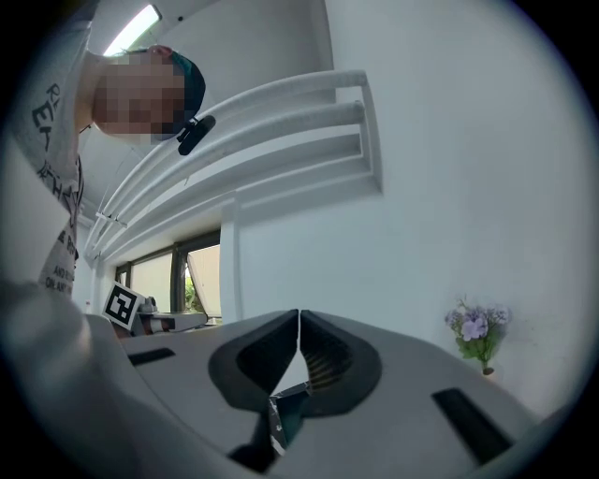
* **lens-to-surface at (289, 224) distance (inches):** 32.2
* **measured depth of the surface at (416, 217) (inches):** 19.5
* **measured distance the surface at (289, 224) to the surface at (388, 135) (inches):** 27.4
